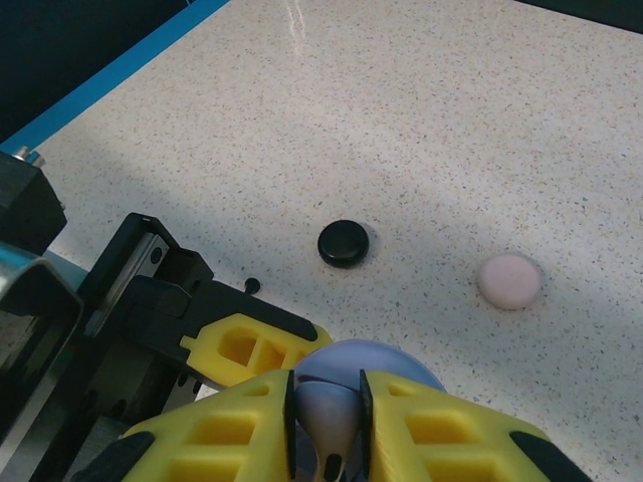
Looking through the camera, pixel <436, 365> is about 32.2 centimetres away.
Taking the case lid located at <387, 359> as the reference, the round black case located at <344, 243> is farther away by 27.0 centimetres.
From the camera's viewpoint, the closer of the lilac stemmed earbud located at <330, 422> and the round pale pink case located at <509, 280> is the lilac stemmed earbud.
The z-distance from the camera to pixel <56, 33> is 55.9 centimetres.
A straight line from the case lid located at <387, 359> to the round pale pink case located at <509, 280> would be 26.8 centimetres long.
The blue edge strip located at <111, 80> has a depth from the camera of 60.2 centimetres.
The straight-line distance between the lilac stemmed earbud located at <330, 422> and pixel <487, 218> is 33.9 centimetres.
